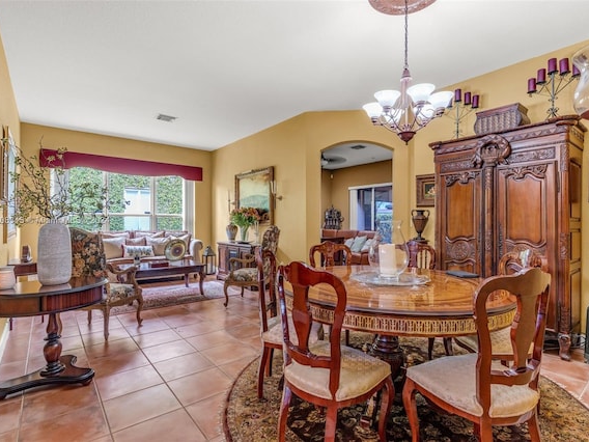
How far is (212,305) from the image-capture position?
446 cm

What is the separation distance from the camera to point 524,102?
3142 mm

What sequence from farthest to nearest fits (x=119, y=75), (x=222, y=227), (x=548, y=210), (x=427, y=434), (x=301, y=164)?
(x=222, y=227) > (x=301, y=164) > (x=119, y=75) > (x=548, y=210) > (x=427, y=434)

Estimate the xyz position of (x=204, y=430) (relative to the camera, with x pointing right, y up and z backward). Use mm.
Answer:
(-493, -1156, -1811)

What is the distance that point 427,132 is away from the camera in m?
3.95

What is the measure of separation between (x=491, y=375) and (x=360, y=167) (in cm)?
800

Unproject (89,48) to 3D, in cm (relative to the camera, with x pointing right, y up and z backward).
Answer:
(-189, 160, -308)

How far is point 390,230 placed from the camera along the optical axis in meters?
2.08

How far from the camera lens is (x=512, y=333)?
124cm

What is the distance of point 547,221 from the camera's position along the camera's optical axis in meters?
2.61

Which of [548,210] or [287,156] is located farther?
[287,156]

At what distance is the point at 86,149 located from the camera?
235 inches

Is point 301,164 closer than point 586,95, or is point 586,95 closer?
point 586,95

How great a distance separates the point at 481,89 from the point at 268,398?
3690 millimetres

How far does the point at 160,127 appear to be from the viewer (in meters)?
5.60

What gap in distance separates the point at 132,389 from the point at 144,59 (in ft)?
9.71

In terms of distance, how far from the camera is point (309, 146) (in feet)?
15.3

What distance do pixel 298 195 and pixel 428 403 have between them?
11.2 ft

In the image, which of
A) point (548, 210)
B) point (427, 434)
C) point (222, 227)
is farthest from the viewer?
point (222, 227)

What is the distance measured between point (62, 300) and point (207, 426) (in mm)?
1271

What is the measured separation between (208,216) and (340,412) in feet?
19.8

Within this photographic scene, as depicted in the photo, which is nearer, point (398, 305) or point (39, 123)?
point (398, 305)

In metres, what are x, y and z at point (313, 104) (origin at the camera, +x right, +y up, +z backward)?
(0.27, 1.58, -4.38)
